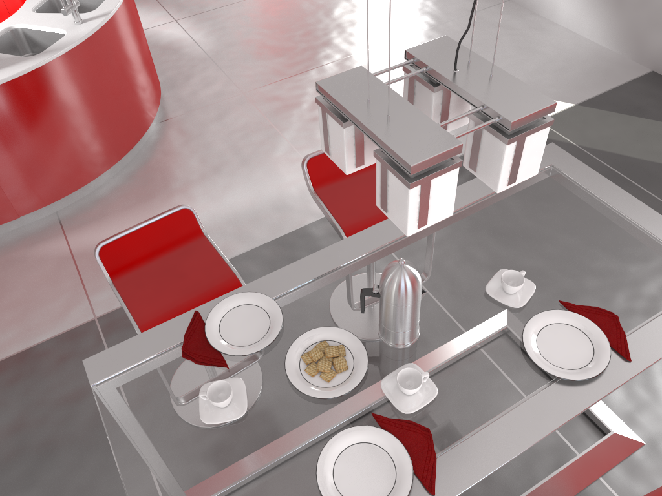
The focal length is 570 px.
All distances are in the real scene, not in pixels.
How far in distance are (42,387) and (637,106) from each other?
396 centimetres

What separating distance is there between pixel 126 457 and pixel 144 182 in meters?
2.56

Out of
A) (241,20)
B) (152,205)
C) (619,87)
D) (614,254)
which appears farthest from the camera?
(241,20)

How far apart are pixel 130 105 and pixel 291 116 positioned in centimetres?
107

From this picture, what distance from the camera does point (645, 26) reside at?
4086 mm

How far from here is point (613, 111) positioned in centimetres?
386

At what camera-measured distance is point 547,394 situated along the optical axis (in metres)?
1.39

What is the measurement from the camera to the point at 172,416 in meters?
1.41

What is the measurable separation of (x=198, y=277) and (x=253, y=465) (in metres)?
0.90

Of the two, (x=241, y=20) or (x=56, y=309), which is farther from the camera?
(x=241, y=20)

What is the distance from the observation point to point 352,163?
3.58 ft

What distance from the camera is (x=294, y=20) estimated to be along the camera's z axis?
16.6ft

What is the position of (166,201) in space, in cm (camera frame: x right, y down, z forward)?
(-100, -29, 350)

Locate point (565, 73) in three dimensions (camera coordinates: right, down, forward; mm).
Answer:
(1727, -1280, 4213)

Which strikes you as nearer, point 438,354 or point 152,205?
point 438,354

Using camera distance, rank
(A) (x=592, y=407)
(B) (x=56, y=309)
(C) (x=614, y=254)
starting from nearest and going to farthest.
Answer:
1. (C) (x=614, y=254)
2. (A) (x=592, y=407)
3. (B) (x=56, y=309)

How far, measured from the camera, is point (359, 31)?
4852mm

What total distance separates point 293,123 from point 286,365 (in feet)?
9.09

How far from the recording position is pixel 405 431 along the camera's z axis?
4.41ft

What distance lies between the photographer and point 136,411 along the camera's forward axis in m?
1.42

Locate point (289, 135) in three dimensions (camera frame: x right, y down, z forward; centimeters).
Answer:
(-28, -77, 389)

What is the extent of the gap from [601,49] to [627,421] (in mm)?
3166

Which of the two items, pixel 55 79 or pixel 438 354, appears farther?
pixel 55 79
